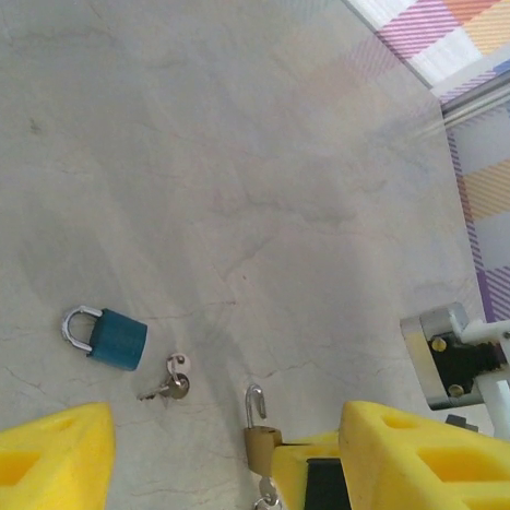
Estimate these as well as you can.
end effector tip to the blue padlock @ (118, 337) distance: 12 cm
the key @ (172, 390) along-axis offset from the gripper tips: 11 cm
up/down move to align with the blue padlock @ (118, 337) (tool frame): 5 cm down
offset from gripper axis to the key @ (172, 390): 3 cm to the left; 9 cm down
